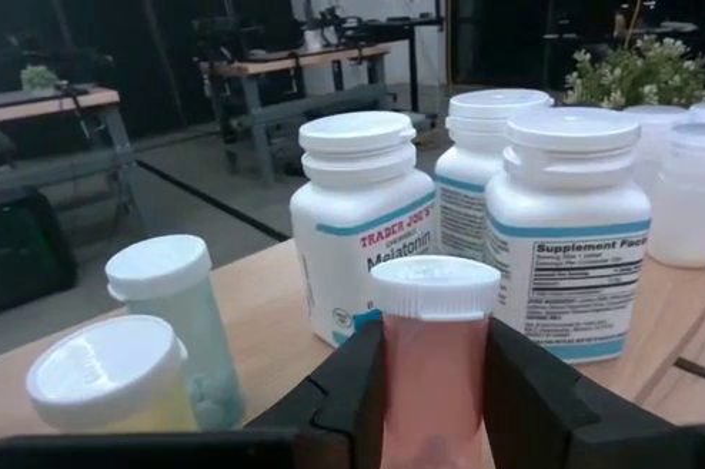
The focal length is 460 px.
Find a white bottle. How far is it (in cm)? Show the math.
Position in the image: (568, 221)
Edge pixels: (485, 236), (647, 236)
Size in the image = 647 - 485 = 162 px
True size ≈ 4.9 cm
Distance = focal length × true size / size in the image = 460 × 4.9 / 162 = 13.9 cm
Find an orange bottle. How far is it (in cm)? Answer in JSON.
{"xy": [433, 355], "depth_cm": 9.1}
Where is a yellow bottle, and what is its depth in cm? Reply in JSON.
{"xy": [110, 378], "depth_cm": 8.7}
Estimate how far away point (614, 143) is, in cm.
12.9
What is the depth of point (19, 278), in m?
2.367
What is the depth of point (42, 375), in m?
0.088
